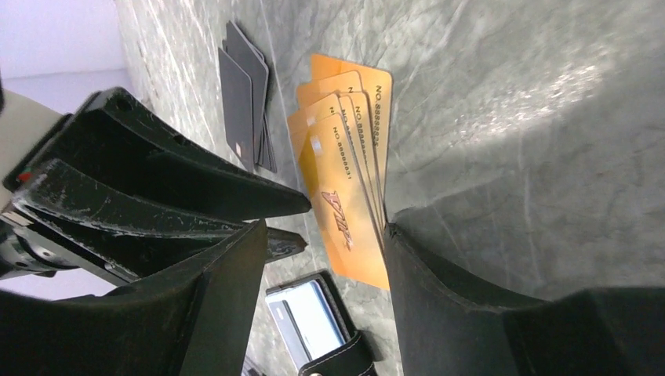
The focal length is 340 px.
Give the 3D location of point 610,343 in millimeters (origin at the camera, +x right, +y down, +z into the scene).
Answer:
(25, 14, 31)

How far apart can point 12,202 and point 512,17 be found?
194 millimetres

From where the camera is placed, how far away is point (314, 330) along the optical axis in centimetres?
25.5

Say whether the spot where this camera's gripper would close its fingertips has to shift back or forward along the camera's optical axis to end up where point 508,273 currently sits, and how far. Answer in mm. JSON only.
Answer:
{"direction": "back", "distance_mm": 40}

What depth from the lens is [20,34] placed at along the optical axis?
59.9cm

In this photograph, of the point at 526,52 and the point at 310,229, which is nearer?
the point at 526,52

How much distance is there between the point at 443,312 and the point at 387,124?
82 mm

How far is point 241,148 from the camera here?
0.272m

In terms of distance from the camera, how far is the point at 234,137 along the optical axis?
279mm

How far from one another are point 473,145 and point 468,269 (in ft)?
0.153

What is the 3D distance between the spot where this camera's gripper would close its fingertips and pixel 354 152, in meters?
0.037

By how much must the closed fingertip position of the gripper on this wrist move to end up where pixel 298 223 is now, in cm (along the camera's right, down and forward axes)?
(-2.2, 0.7, 8.7)

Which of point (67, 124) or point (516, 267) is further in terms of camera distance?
point (67, 124)

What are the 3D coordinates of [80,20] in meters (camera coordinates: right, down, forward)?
(-0.478, -0.307, 0.622)

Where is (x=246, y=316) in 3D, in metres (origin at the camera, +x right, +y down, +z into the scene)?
(-0.032, 0.045, 0.117)

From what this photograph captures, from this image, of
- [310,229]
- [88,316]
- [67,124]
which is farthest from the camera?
[310,229]

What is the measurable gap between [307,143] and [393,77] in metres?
0.072

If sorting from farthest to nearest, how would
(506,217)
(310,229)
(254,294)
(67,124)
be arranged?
(310,229), (67,124), (254,294), (506,217)

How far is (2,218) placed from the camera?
0.141 meters

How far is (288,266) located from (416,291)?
0.681 feet

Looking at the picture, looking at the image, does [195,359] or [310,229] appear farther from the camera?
[310,229]

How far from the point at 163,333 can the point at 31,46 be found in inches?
33.24

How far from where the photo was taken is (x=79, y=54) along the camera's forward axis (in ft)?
2.326

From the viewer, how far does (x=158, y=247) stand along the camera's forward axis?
0.599 ft

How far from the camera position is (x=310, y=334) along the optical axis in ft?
0.876

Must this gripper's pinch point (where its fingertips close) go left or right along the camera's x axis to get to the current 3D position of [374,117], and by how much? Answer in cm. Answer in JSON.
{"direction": "right", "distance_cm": 2.0}

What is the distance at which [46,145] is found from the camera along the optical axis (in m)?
0.154
